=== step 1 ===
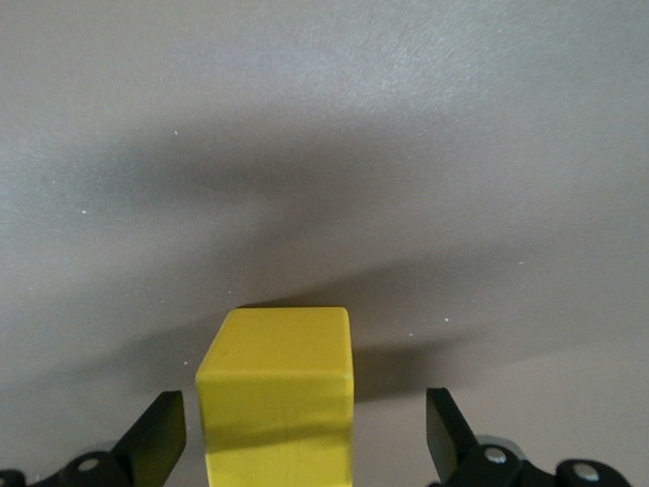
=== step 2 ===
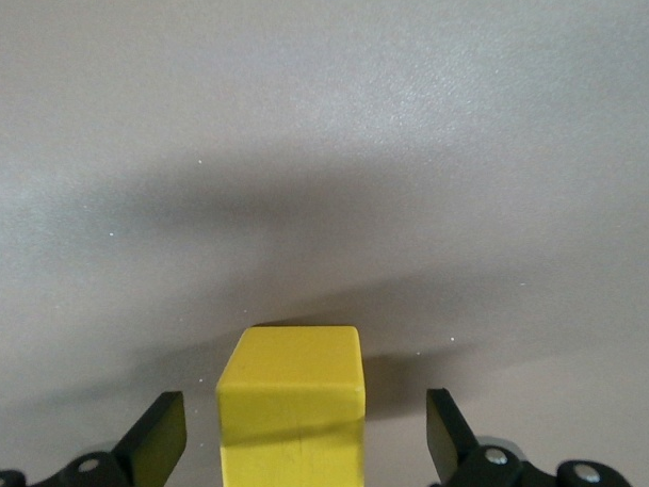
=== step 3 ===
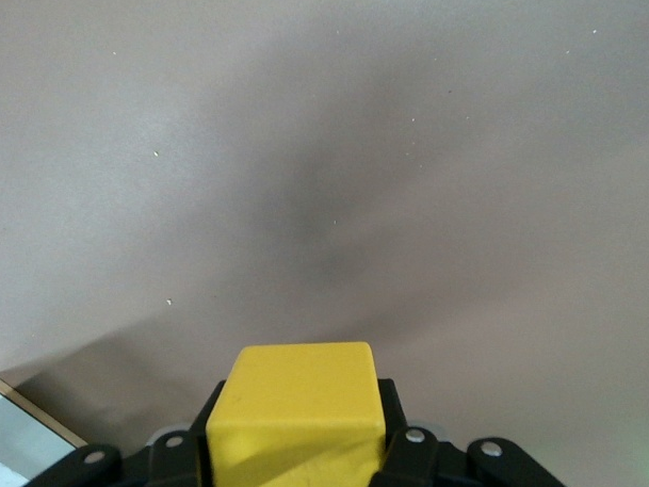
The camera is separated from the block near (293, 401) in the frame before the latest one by 138 millimetres.
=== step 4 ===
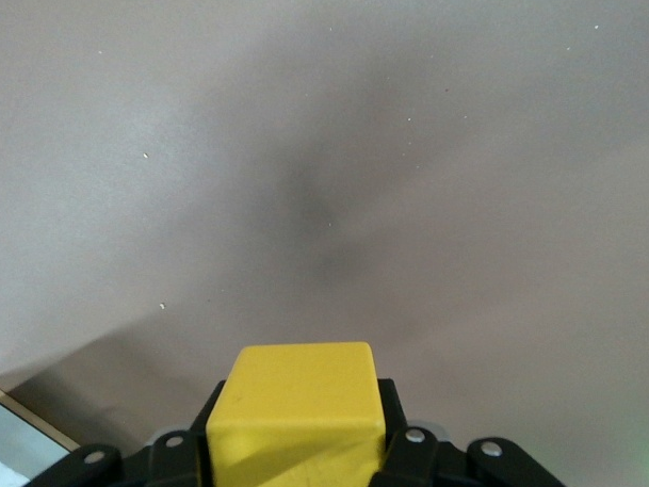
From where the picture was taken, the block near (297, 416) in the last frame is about 122 millimetres away.
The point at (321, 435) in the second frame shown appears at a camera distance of 139 millimetres.
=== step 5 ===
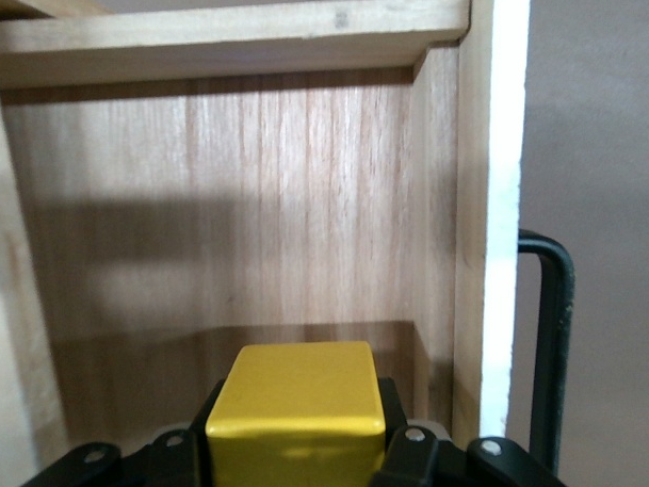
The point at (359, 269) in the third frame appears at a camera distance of 358 millimetres.
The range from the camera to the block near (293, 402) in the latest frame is 109 millimetres.
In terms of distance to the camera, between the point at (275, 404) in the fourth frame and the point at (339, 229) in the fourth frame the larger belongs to the point at (339, 229) in the fourth frame.
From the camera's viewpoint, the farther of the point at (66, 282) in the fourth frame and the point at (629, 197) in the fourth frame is the point at (66, 282) in the fourth frame.
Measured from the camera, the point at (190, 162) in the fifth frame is 137 millimetres away.
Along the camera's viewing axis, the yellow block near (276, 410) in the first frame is 133 millimetres out.
